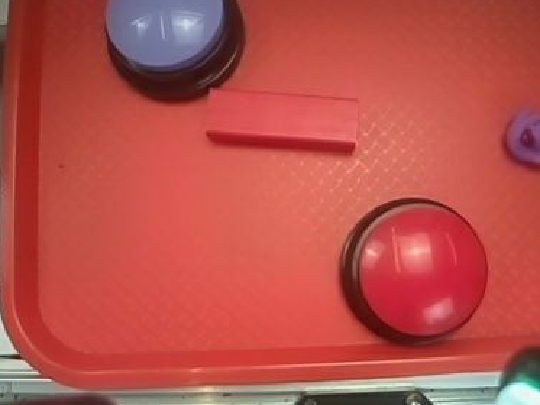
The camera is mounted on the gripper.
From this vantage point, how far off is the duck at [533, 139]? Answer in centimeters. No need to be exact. Close to 28 cm.
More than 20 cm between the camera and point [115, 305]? yes
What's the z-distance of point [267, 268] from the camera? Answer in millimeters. Its depth is about 292 mm.
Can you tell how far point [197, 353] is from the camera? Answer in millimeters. Depth: 286 mm.
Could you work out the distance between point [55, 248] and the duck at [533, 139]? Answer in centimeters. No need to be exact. Just about 30 cm.
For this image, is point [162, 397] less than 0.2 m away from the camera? no
